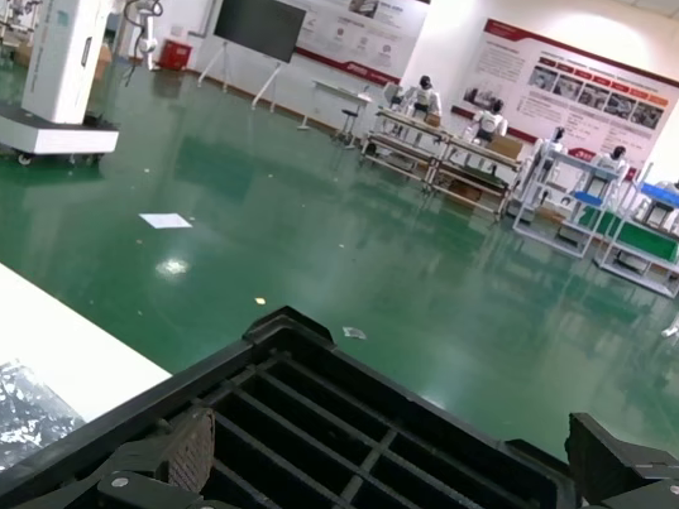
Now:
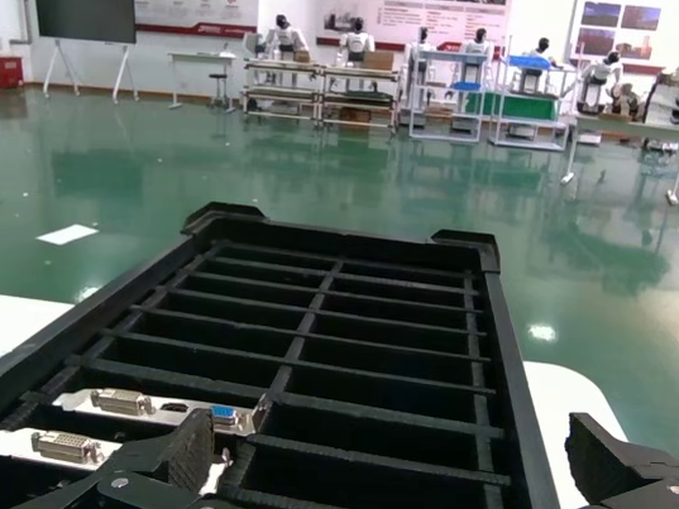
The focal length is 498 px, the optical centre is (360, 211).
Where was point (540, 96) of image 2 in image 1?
[664, 234]
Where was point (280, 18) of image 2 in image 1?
[424, 78]
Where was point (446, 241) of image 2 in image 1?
[522, 456]
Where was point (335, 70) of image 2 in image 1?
[460, 142]
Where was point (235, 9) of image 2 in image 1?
[387, 58]
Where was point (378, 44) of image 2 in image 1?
[510, 130]
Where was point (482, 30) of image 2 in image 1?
[621, 148]
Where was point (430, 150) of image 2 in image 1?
[528, 249]
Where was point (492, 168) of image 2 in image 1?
[588, 290]
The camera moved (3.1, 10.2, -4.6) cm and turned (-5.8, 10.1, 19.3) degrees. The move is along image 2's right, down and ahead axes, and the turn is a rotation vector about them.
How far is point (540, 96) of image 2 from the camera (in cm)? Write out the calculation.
Same point in image 1: (664, 234)
Lens distortion: small
Corrected for the turn = (664, 234) rotated by (5.8, -10.1, -19.3) degrees = (541, 104)
Shift in y = 104 - 96 = 8 px, too small to triangulate
Depth by eye ~ 563.6 cm
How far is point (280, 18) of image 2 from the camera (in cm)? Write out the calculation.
Same point in image 1: (424, 78)
Lens distortion: small
Corrected for the turn = (424, 78) rotated by (5.8, -10.1, -19.3) degrees = (280, 24)
Shift in y = 24 - 18 = 6 px, too small to triangulate
Depth by eye ~ 605.1 cm
